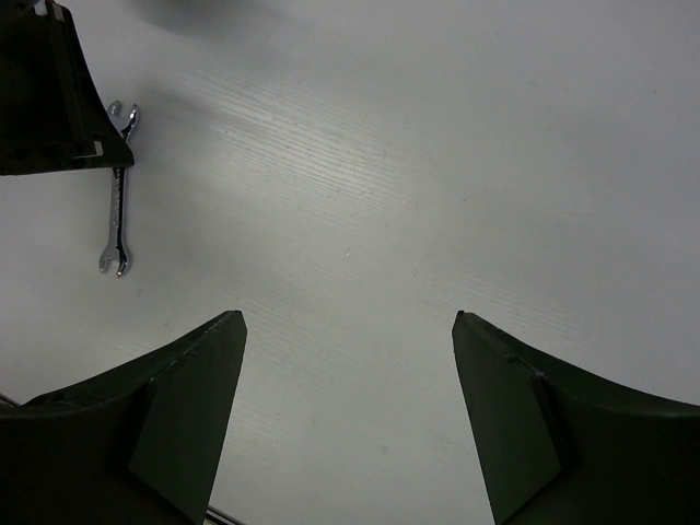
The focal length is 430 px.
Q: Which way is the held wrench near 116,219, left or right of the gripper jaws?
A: left
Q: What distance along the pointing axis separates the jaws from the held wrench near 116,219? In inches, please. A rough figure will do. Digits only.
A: 7
